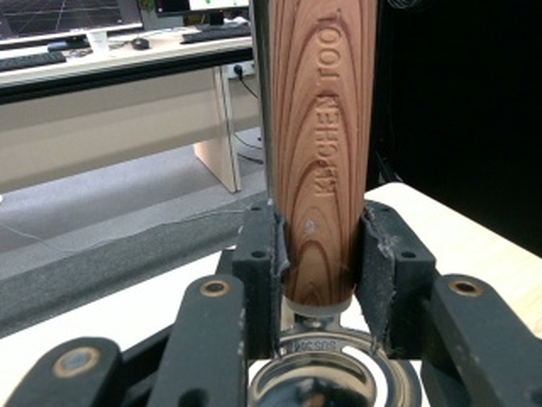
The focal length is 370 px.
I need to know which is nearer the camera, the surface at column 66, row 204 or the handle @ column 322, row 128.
The handle @ column 322, row 128.

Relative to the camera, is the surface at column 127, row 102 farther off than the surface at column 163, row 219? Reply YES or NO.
NO.

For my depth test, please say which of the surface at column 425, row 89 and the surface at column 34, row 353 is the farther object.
The surface at column 425, row 89.

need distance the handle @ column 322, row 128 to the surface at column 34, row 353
1.6 ft.

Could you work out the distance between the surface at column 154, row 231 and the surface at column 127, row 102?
1.9 ft.

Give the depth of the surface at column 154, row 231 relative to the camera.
5.8 ft.

